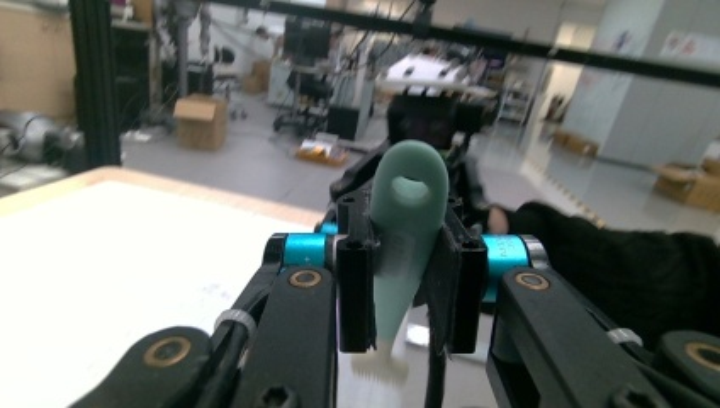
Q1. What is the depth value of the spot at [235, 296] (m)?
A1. 0.385 meters.

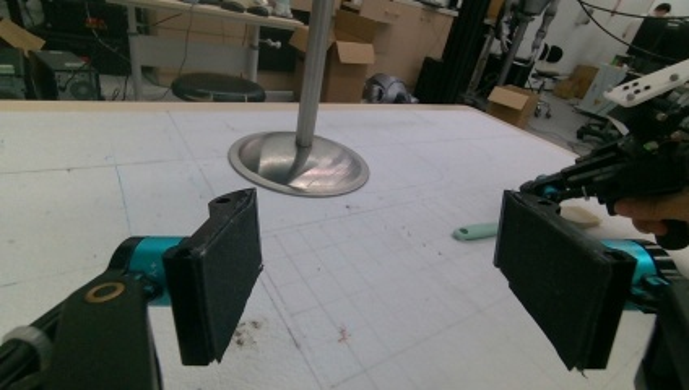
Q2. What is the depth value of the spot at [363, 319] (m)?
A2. 0.216 meters.

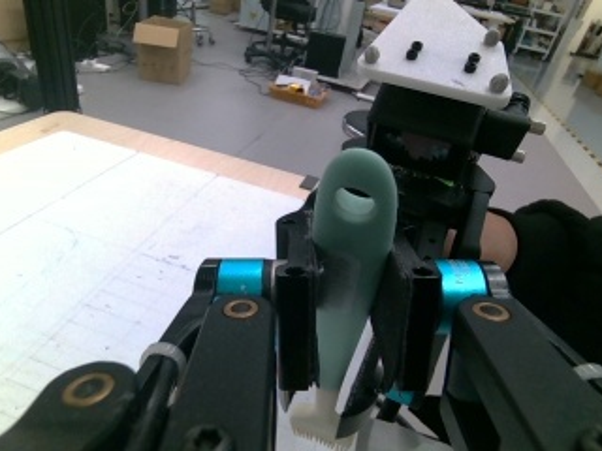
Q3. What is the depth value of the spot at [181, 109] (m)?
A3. 2.437 meters.

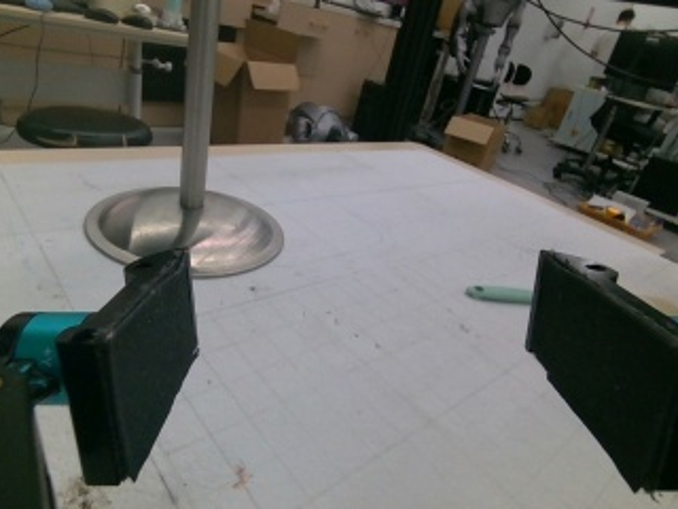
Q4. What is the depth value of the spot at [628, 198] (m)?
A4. 2.949 meters.

